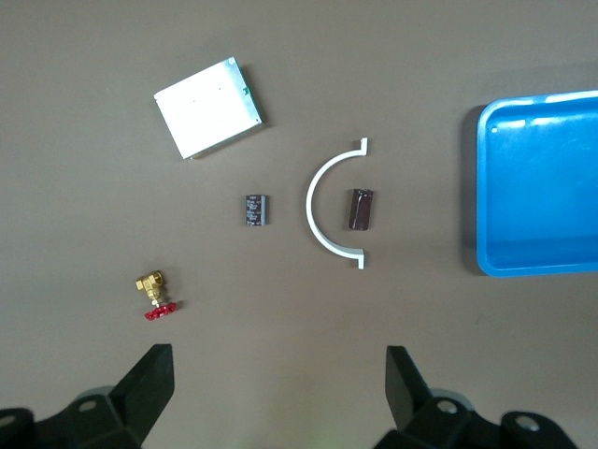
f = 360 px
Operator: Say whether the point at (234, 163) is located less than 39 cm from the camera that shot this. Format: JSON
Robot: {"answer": false}
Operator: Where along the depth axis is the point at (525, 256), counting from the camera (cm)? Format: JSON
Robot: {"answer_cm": 57.0}
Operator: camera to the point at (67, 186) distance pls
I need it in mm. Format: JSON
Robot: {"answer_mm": 588}
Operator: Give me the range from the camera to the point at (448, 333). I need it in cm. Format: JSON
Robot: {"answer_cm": 60.7}
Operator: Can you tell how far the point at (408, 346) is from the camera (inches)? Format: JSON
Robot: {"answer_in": 24.2}
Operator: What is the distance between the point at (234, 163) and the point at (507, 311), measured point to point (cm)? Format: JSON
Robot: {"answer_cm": 50.7}
